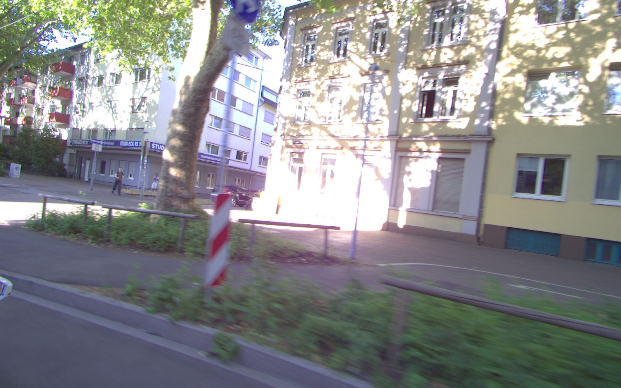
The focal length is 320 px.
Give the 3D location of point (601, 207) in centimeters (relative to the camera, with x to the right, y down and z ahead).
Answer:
(1090, 17, 1203)

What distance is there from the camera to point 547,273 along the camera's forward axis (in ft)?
30.0

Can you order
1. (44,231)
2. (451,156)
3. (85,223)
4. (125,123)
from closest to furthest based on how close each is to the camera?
(85,223), (44,231), (451,156), (125,123)

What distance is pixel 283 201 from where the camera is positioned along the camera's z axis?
2021cm

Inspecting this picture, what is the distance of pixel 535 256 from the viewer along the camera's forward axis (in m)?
12.5

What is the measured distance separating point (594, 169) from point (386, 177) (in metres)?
8.21

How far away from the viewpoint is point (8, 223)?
8.07 m

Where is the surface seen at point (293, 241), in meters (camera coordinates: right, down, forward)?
(-0.49, 1.01, 8.59)

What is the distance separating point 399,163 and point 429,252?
267 inches

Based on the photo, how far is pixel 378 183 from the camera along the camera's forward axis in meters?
16.9

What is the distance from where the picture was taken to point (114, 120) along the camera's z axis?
105 ft

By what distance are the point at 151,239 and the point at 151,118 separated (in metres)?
26.1

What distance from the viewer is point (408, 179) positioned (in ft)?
53.2

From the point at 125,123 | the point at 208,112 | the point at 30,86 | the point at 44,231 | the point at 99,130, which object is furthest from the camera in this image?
the point at 30,86

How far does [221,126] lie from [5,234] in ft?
96.7

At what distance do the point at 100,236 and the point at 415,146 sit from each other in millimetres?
13668

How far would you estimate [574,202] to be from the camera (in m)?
12.5

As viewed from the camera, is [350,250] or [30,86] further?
[30,86]

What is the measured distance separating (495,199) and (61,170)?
41.1m

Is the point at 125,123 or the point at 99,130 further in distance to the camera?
the point at 99,130

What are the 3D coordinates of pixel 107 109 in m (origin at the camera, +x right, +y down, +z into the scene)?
(-21.16, -9.28, 33.07)

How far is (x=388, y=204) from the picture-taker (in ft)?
53.9

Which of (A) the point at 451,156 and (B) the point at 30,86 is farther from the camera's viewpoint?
(B) the point at 30,86
